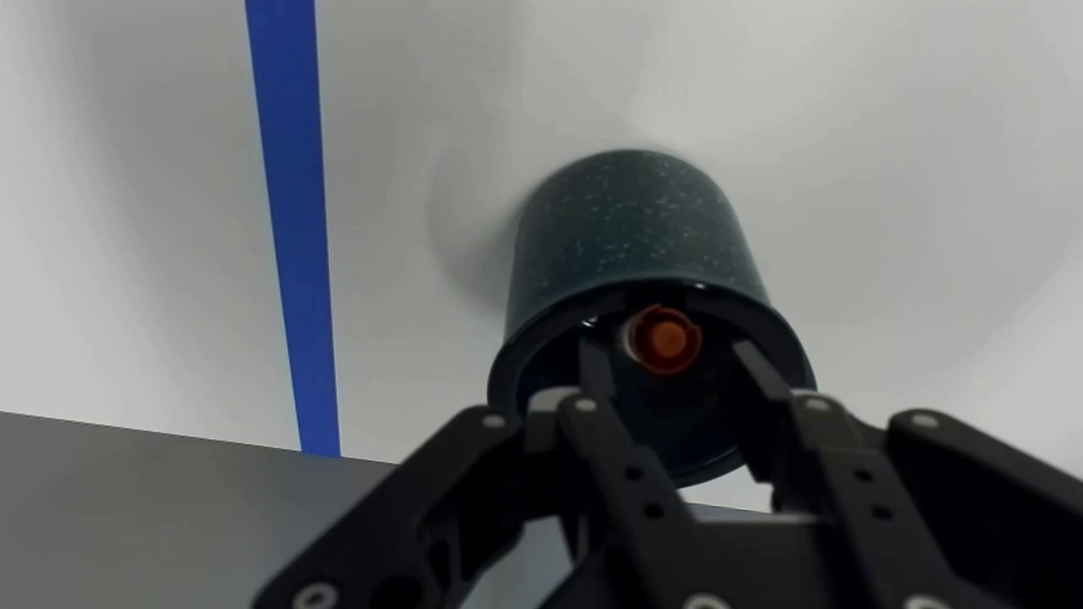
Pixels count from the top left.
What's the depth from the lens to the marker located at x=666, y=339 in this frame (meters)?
About 0.160 meters
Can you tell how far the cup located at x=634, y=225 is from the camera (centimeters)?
About 19.5 centimeters
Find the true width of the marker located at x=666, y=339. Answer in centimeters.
About 2.0 centimeters
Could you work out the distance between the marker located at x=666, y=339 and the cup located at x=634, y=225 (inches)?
About 1.9 inches
